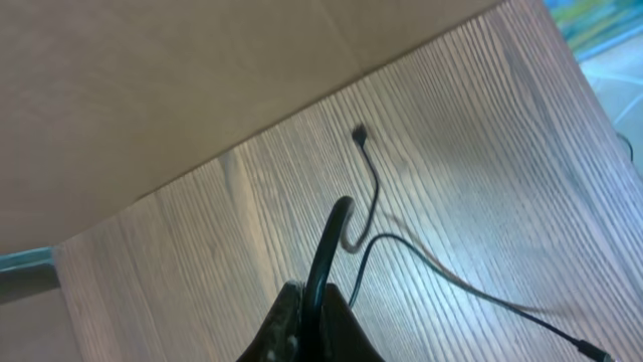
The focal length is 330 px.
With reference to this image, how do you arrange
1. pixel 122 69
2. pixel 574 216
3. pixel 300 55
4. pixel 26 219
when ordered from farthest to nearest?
pixel 26 219 → pixel 574 216 → pixel 300 55 → pixel 122 69

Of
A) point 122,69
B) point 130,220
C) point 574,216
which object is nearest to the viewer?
point 122,69

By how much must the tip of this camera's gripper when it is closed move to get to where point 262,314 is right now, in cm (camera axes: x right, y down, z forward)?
(-7.5, 14.8, 34.5)

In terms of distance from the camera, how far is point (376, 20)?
0.939ft

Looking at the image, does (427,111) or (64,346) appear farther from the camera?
(64,346)

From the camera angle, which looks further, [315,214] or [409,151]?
[315,214]

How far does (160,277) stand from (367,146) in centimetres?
36.6

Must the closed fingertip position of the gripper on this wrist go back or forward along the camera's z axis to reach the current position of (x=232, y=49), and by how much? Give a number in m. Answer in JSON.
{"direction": "forward", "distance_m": 0.146}

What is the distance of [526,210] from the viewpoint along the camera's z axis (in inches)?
13.51

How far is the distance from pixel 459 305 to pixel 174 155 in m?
0.375

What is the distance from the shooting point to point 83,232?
53.8cm

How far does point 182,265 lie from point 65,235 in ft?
0.712

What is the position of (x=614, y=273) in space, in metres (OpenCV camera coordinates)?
(0.294, 0.093, 0.321)

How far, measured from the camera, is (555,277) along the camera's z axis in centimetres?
33.6

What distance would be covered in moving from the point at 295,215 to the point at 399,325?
182 mm

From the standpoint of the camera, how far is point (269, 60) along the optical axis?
28.1cm

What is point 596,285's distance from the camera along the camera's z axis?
12.80 inches

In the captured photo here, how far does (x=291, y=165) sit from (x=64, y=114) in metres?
0.246

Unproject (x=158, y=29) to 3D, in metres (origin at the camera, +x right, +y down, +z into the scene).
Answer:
(-0.093, -0.087, 0.188)

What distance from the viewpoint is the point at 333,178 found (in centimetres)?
40.8

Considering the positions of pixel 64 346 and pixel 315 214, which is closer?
pixel 315 214

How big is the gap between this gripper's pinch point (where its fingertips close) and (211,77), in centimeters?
22.6

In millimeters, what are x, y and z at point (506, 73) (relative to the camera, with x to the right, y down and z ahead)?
(203, -113, 348)

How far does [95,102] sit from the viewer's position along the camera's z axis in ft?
0.749

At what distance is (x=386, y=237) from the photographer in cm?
38.8

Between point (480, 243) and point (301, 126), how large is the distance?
252mm

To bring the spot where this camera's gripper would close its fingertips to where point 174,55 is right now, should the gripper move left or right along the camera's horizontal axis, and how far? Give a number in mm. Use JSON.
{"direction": "left", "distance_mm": 96}
